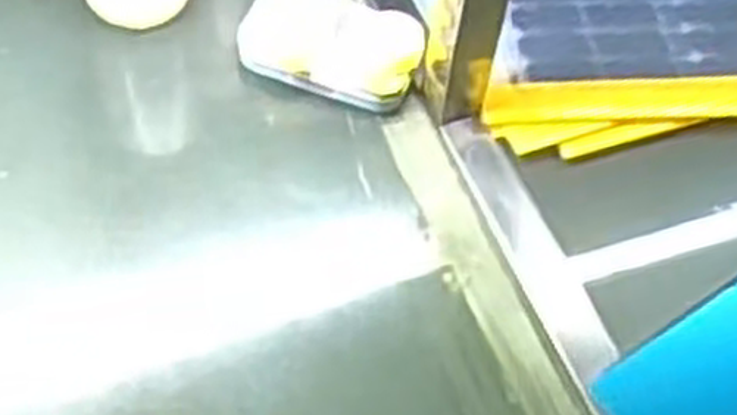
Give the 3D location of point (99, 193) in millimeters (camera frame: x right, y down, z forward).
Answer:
(-152, -8, 644)

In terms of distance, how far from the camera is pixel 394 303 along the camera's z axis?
63.8 cm

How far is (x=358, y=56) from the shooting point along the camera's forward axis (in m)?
0.69

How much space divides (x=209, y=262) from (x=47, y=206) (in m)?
0.10

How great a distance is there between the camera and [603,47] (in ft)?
2.39

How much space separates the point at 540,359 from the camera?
0.62m

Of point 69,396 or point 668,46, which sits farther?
point 668,46

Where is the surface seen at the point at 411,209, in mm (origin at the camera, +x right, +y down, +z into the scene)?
(24, 1, 669)

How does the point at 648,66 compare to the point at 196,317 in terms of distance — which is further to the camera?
the point at 648,66

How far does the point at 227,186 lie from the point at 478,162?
14.8cm

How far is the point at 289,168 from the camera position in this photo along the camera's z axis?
0.68 m

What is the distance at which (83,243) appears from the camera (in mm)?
623

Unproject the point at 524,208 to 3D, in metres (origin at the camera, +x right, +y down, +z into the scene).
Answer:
(0.090, 0.000, 0.681)

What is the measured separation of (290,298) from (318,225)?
5.0cm

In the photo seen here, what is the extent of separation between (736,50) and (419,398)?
0.30m

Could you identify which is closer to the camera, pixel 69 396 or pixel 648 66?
pixel 69 396

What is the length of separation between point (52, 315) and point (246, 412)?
0.377 feet

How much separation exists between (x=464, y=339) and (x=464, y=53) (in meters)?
0.15

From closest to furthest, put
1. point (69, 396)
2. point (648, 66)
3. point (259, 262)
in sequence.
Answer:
point (69, 396) → point (259, 262) → point (648, 66)

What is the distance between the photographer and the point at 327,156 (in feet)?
2.24

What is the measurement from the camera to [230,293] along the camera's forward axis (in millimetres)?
628

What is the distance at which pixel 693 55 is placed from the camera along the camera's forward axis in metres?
0.72

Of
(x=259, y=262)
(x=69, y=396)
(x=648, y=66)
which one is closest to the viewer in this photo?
(x=69, y=396)
